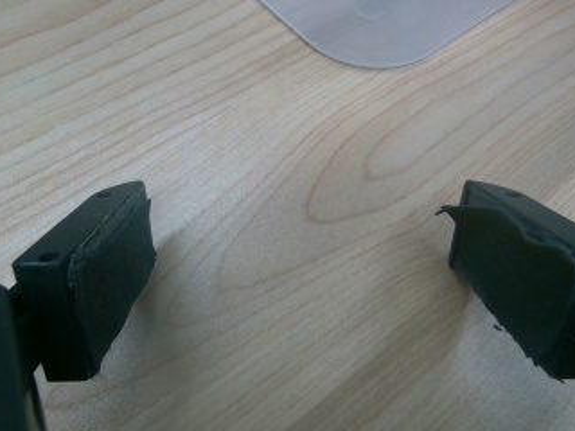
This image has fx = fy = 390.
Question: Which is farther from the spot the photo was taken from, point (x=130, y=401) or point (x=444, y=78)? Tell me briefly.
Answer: It's point (x=444, y=78).

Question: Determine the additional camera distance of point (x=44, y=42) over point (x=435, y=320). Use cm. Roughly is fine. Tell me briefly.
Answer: By about 3 centimeters.

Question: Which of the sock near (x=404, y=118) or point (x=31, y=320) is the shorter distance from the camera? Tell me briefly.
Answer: I can't find the sock in this picture.

